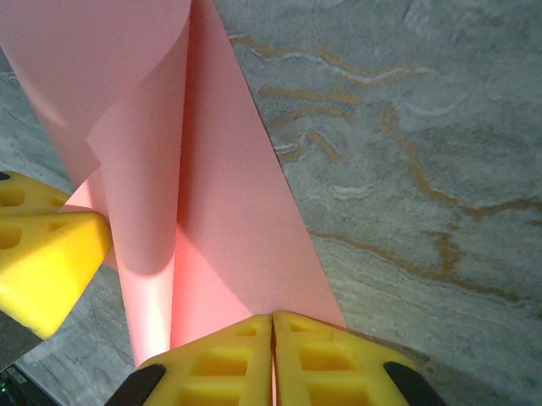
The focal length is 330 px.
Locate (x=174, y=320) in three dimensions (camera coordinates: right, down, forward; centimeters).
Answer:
(-3.7, 4.4, 12.3)

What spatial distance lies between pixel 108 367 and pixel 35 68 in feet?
0.530

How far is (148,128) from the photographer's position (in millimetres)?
77

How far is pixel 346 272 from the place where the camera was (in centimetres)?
7.4

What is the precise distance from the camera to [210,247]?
0.097m

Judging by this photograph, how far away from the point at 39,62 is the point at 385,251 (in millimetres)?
134

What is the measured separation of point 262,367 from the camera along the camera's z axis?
0.063m

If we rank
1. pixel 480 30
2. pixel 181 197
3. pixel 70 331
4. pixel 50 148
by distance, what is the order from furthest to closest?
1. pixel 70 331
2. pixel 50 148
3. pixel 181 197
4. pixel 480 30

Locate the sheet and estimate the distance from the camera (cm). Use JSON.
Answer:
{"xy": [220, 211], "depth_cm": 8.9}

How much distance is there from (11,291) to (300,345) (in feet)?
0.261

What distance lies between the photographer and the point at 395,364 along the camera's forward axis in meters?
0.062

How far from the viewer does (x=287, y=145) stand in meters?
0.073

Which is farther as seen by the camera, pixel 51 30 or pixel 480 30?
pixel 51 30

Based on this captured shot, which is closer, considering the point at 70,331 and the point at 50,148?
the point at 50,148

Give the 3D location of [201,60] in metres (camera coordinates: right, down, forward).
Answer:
(-0.016, -0.033, 0.077)

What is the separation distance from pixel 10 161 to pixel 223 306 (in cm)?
15.0

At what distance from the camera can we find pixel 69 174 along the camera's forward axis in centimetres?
13.5

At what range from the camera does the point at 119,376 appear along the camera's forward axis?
0.184 meters
